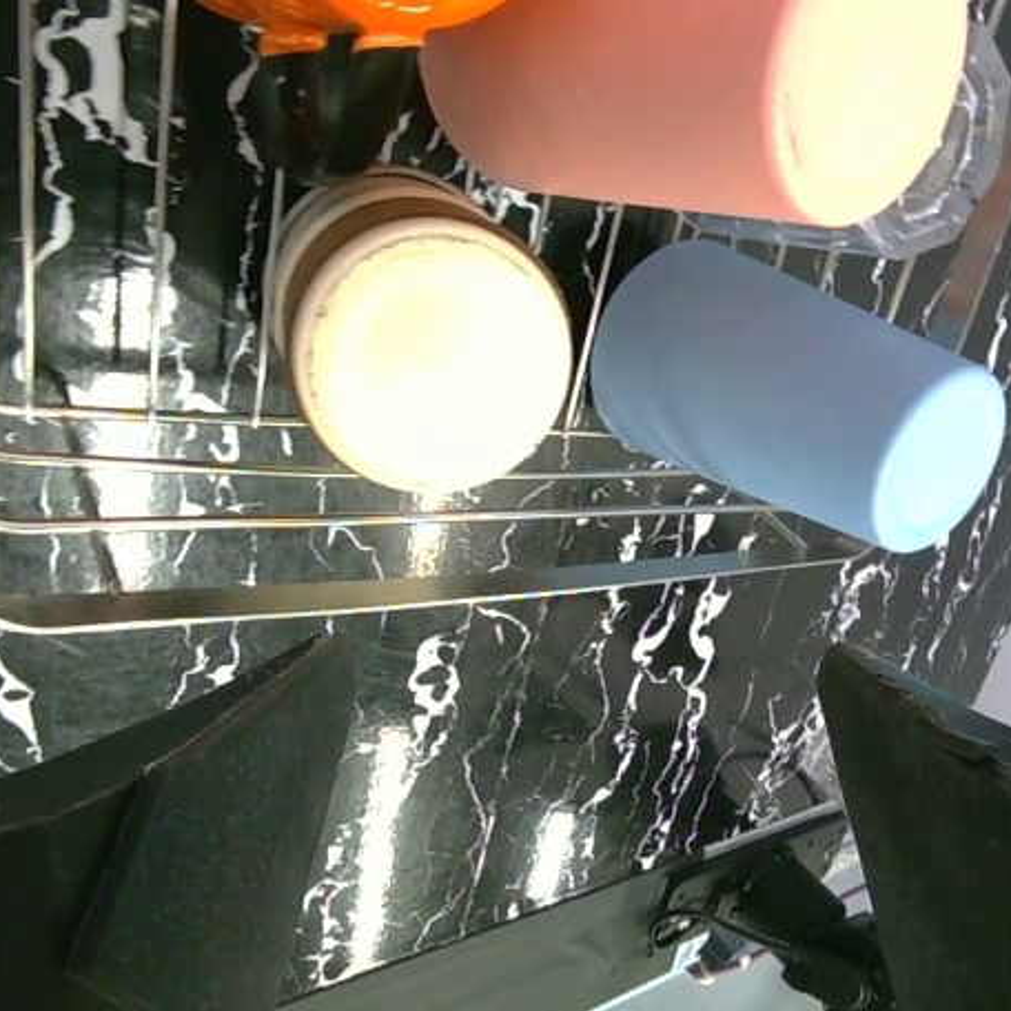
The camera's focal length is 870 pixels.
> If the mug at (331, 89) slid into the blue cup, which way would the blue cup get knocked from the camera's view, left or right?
right
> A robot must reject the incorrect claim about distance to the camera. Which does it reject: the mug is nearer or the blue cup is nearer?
the blue cup is nearer
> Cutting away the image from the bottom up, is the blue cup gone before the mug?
yes
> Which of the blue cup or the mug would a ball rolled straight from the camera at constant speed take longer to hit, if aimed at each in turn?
the blue cup
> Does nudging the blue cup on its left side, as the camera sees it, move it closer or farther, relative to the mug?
farther
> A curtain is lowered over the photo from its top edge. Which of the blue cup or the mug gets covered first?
the mug
